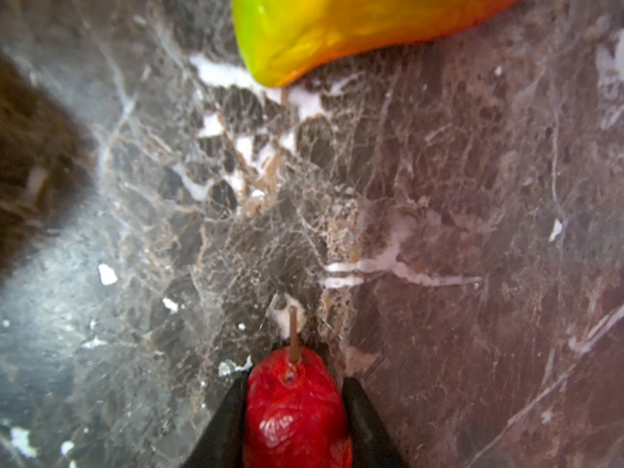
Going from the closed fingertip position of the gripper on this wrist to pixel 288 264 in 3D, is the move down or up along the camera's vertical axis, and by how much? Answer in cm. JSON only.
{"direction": "up", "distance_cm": 4.3}

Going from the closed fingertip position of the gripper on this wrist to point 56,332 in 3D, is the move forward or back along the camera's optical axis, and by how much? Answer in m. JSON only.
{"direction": "back", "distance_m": 0.019}

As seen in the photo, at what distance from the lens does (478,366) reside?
0.414ft

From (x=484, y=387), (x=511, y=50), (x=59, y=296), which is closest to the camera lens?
(x=59, y=296)

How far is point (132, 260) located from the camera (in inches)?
2.98

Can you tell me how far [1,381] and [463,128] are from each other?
0.168 m

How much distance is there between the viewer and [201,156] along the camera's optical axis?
0.249 feet

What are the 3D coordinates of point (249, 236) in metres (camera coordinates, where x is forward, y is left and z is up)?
(0.084, 0.021, -0.001)

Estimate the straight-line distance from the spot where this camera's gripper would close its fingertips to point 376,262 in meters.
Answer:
0.053

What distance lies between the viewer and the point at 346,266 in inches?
3.81

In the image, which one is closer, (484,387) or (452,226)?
(452,226)

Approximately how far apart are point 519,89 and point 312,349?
0.385ft

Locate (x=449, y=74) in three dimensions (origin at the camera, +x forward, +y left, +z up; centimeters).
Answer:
(9.3, -4.6, 5.0)

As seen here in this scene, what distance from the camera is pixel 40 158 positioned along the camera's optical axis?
0.213 feet

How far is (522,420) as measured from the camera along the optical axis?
14.3 cm

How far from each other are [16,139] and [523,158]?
0.164 meters

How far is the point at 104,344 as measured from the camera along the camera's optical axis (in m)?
0.078

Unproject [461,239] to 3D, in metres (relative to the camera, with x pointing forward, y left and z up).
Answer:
(0.109, -0.059, -0.002)

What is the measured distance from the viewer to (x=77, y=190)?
68mm

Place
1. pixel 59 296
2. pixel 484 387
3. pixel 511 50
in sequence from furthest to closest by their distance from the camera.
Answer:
pixel 484 387 → pixel 511 50 → pixel 59 296

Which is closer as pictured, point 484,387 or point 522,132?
point 522,132

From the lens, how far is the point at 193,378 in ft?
0.290

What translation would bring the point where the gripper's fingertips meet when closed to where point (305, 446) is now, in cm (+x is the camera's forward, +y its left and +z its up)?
(-2.5, -0.6, 0.1)

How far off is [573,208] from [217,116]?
14.9 centimetres

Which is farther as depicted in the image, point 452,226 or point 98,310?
point 452,226

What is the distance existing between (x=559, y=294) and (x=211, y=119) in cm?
16.5

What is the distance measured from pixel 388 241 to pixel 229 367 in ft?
0.236
